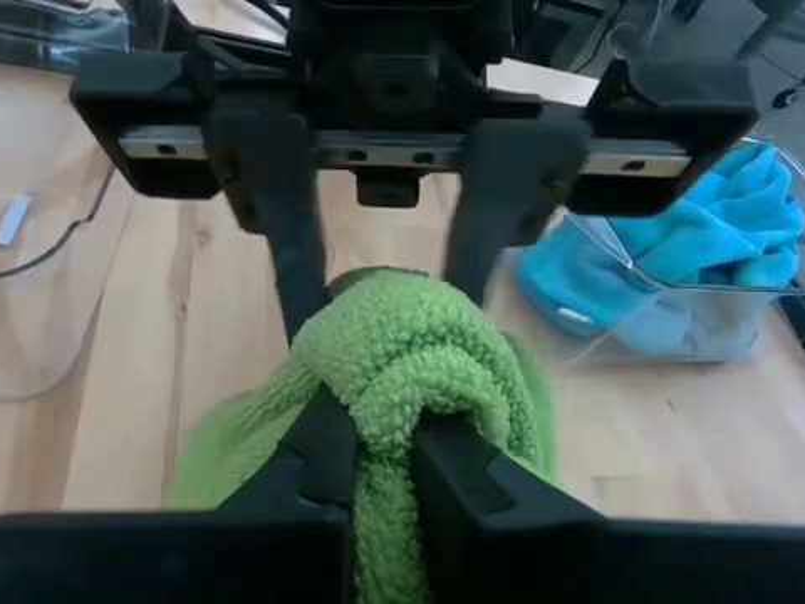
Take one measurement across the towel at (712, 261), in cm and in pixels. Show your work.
Actual size: about 18.8 cm
Opposite edges: (558, 325), (803, 225)
Size in the image = sqrt((803 - 558)^2 + (325 - 225)^2) = 265 px
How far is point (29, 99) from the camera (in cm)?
37.9
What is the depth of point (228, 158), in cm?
15.1
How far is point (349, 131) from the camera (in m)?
0.163
